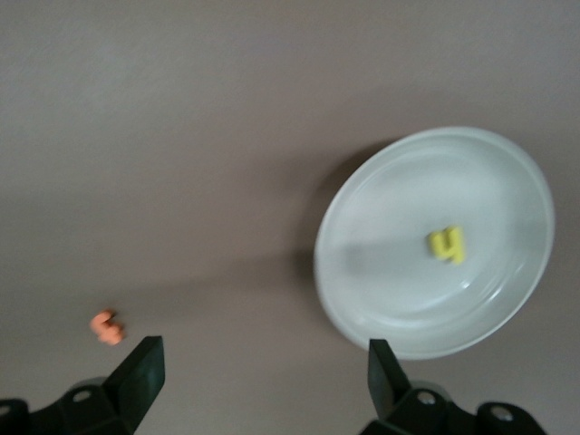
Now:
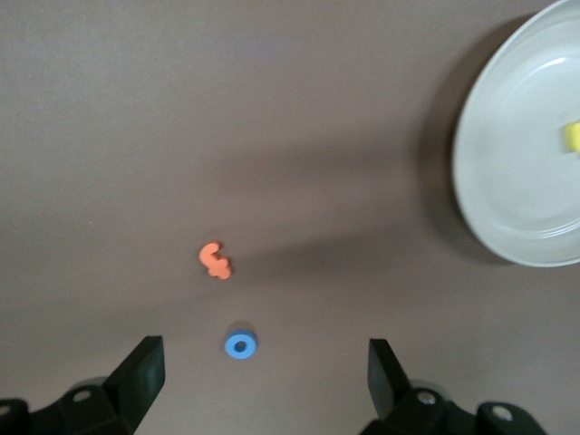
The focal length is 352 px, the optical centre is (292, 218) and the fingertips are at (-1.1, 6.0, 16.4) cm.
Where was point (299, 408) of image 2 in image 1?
out of view
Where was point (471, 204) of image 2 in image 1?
[329, 291]
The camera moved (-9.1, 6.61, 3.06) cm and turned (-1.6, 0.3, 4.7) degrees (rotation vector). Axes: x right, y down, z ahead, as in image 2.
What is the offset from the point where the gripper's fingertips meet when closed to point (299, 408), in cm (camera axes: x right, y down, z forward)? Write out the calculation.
Match in image 1: out of view, so can't triangulate
Depth by eye ≈ 33.1 cm
Right of the camera = (x − centre x) × depth / focal length = (299 − 292) × 33.1 / 352 = 0.7 cm
Down from the camera = (y − centre y) × depth / focal length = (408 − 218) × 33.1 / 352 = 17.9 cm
From the fingertips = (right, down, depth) − fingertips = (0.7, 17.9, 33.1) − (-1.1, 6.0, 16.4) = (1.8, 11.9, 16.7) cm
Between the fingers? no
